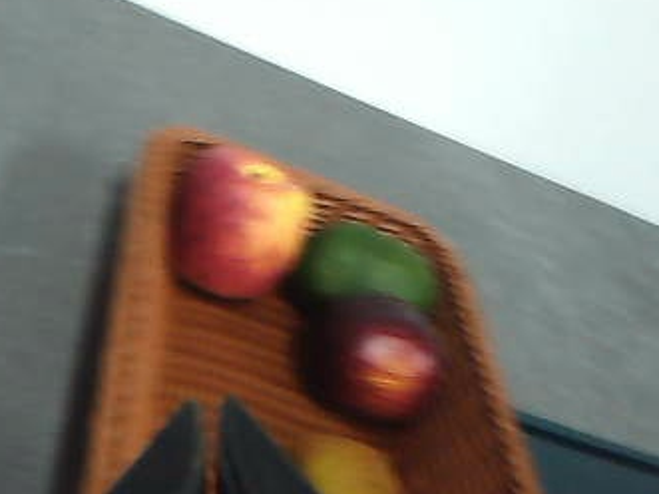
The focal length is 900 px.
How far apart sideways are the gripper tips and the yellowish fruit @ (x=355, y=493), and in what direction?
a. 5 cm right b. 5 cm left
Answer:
a. 5 cm right
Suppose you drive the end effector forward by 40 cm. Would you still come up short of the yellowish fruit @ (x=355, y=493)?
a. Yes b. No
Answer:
b. No
